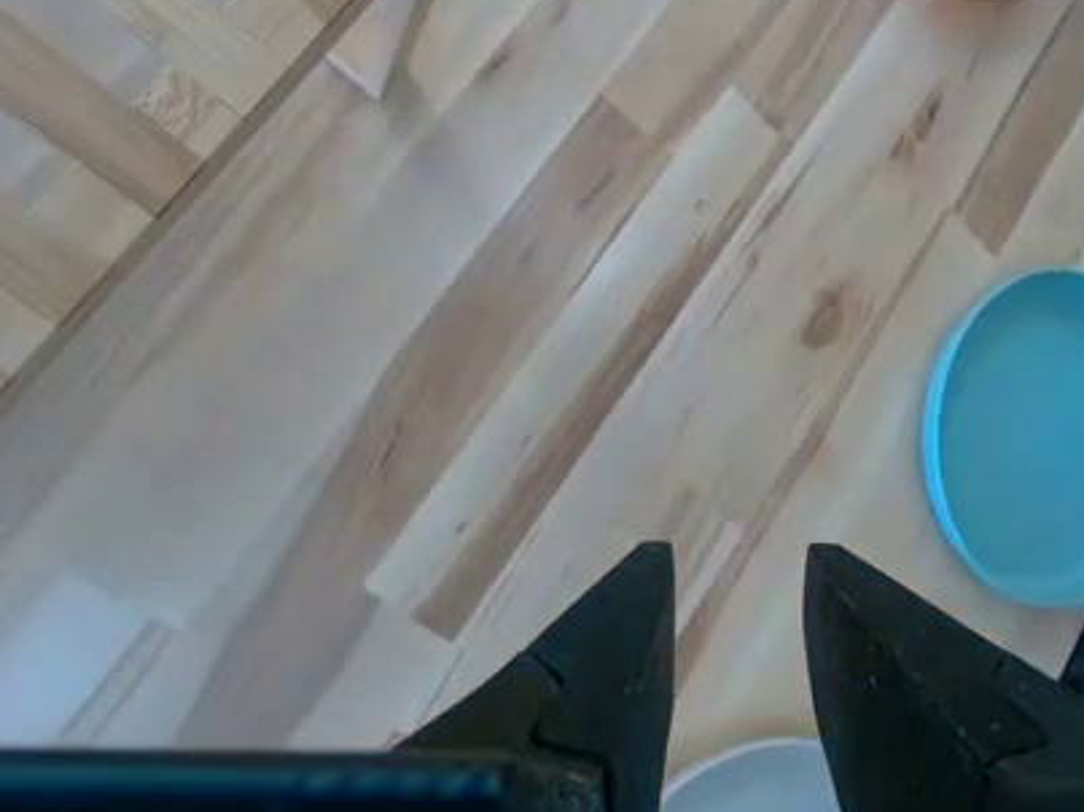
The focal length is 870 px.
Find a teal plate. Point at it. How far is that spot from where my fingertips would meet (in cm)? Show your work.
Where the fingertips would meet: pixel (753, 585), depth: about 11.0 cm
Teal plate: pixel (1053, 412), depth: about 50.3 cm
Forward = object depth - fingertip depth = 50.3 - 11.0 = 39.3 cm
Right of the fingertips: about 21.0 cm
Down from the fingertips: about -3.1 cm
Straight-line distance = sqrt(forward^2 + right^2 + down^2) = sqrt(39.3^2 + 21.0^2 + (-3.1)^2) = 44.7 cm
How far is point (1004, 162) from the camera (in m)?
0.487
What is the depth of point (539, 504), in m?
0.378
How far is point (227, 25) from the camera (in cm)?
17.5
